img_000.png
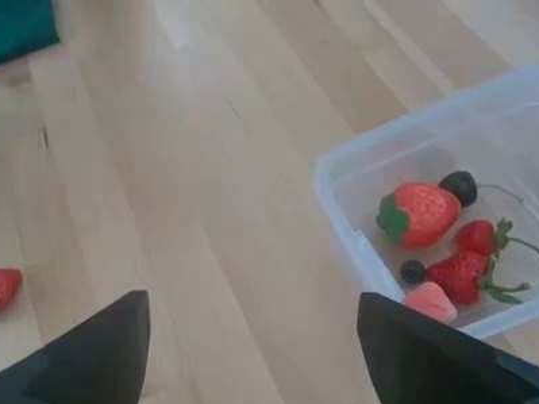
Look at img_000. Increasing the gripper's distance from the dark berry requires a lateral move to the left.
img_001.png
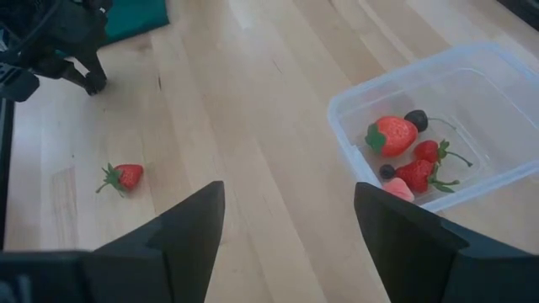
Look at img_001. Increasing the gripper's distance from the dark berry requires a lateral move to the left.
